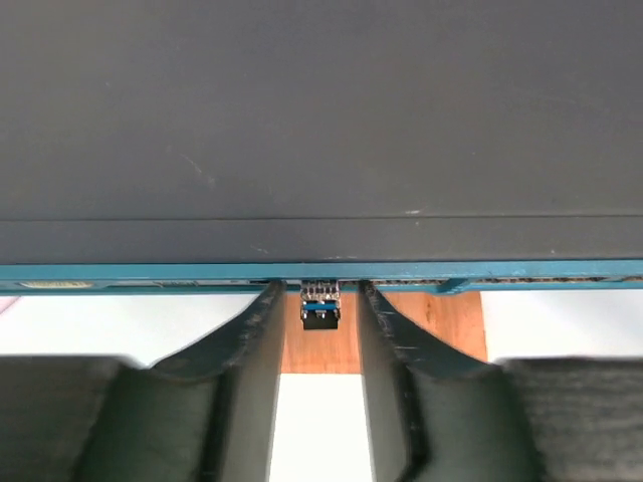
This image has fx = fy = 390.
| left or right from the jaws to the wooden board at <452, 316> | right |
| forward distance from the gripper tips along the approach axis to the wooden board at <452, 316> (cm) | 12.8 |
